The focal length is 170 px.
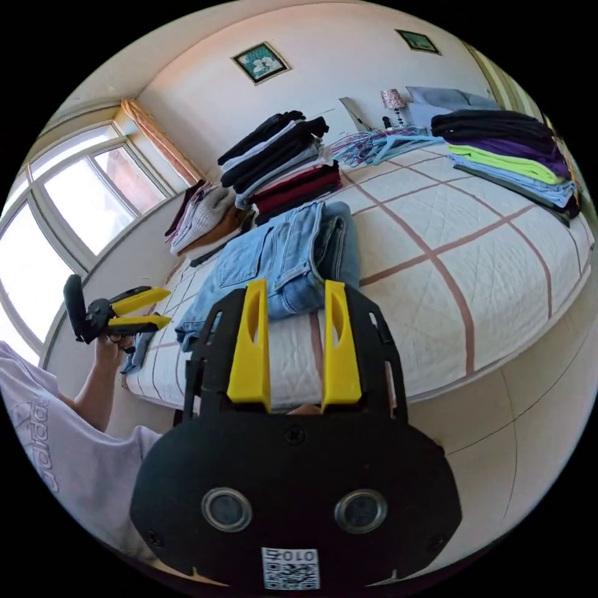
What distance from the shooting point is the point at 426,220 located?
0.248 metres

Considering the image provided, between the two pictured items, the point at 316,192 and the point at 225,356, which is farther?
the point at 316,192

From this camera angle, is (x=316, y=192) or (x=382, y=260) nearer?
(x=382, y=260)

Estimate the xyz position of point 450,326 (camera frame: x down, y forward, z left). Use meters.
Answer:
(0.025, 0.165, -0.182)

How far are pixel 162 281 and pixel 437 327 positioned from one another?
1.710m

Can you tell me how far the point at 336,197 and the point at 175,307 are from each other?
0.771m

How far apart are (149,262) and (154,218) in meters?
0.513

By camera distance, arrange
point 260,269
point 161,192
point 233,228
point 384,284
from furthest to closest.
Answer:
point 161,192 > point 233,228 > point 260,269 > point 384,284

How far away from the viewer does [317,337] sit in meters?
0.247

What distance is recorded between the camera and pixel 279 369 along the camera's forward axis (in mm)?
255

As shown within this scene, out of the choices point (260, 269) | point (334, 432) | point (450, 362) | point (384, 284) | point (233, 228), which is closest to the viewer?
point (334, 432)

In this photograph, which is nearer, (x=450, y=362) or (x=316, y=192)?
(x=450, y=362)

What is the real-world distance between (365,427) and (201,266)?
90.9 centimetres

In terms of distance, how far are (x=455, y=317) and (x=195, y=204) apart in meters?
0.881

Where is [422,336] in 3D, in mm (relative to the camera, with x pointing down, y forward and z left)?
(37, 179, -147)

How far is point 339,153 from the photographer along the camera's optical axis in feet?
2.412

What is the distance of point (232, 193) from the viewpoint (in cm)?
73.4

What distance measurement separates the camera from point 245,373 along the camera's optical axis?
0.067 meters

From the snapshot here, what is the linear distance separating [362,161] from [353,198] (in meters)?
0.422

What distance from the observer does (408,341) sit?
0.606 feet

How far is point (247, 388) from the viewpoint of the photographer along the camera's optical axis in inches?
2.46

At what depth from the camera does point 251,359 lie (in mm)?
71

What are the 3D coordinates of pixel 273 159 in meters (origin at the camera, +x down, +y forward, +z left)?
(-0.451, 0.428, 0.081)
